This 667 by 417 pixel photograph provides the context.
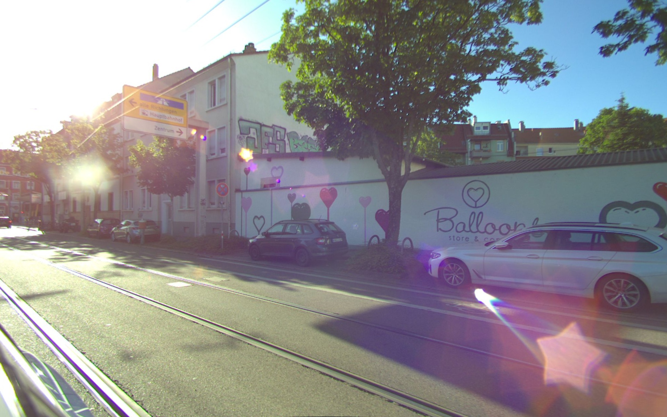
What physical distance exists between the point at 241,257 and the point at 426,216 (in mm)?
7514

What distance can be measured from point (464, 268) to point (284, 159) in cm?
1193

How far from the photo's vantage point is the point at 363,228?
1404cm

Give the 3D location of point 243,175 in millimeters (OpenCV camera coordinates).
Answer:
(-4922, -1809, 20131)

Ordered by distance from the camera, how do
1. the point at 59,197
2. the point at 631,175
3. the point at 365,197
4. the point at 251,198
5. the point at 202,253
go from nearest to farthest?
1. the point at 631,175
2. the point at 365,197
3. the point at 202,253
4. the point at 251,198
5. the point at 59,197

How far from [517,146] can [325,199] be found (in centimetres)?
5302

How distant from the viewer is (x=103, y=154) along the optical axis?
29.5 metres

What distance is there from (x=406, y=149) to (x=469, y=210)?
3.34 metres

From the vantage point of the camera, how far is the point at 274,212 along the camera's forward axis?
17.8 meters

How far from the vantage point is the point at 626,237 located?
6108 mm

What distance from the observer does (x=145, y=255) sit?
14.3 m

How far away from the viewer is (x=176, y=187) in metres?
19.5

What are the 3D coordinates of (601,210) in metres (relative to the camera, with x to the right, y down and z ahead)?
(7.11, 0.09, 9.04)

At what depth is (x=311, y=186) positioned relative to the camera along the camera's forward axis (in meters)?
15.9

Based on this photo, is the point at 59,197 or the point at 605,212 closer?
the point at 605,212

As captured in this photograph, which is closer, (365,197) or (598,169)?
(598,169)

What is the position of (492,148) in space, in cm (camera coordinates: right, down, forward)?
(2661, -925, 5605)

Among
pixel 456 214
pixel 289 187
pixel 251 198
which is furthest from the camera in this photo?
pixel 251 198

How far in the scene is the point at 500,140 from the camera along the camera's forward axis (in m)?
56.0

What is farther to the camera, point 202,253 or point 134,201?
point 134,201

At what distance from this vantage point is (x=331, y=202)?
1522cm

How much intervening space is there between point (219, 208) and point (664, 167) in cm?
1977

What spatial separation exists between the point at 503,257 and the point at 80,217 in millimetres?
46780
